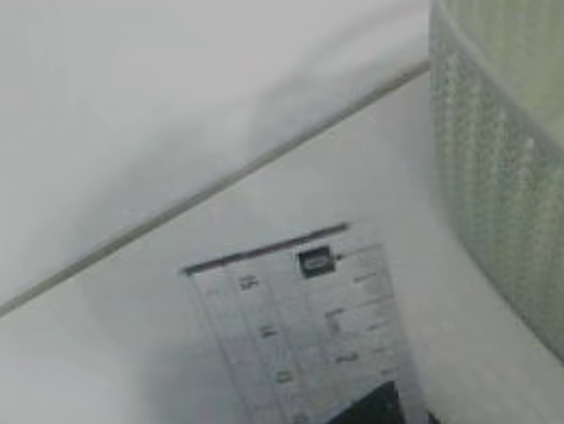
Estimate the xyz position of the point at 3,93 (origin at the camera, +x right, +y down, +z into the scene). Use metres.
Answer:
(-0.096, -0.041, 0.389)

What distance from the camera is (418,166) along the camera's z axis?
369 mm

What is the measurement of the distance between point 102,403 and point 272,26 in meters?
0.169

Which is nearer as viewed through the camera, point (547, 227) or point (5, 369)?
point (547, 227)

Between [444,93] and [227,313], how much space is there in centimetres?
15.1

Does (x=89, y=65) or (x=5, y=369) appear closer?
(x=5, y=369)

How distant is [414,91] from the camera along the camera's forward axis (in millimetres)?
392

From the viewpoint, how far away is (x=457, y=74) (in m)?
0.279

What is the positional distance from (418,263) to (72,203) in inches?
4.55

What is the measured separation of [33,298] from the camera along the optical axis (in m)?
0.335

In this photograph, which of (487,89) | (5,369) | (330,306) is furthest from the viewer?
(5,369)

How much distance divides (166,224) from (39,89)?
7.6cm

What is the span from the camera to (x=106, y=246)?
34.8 centimetres

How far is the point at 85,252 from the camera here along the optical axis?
34.6 cm

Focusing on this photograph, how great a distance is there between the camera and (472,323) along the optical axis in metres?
0.328

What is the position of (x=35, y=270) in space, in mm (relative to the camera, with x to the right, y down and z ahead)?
(-76, 19, 342)

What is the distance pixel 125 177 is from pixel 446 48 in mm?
132

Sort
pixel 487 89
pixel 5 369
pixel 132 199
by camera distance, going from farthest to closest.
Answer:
pixel 132 199 > pixel 5 369 > pixel 487 89

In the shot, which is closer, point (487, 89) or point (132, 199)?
point (487, 89)

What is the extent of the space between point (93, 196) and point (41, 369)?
0.217 feet

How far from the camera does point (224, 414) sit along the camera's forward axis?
0.309 meters

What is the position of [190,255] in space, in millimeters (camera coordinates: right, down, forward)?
(-29, 14, 346)

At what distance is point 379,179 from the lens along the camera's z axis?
36.6 cm
